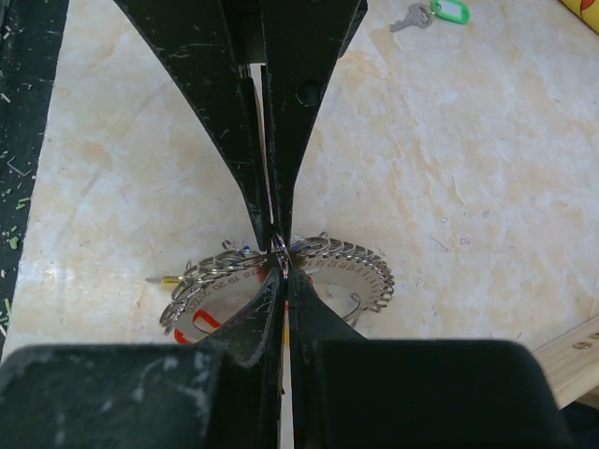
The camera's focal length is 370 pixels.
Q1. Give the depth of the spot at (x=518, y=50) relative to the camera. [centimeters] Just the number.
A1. 38.2

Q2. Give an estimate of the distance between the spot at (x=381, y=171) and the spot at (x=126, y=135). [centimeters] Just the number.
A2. 18.7

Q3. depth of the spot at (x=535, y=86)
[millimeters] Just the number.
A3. 379

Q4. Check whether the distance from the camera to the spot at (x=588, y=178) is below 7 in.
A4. no

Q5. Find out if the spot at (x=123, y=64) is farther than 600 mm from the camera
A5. no

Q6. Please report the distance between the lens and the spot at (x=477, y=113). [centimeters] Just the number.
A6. 34.3

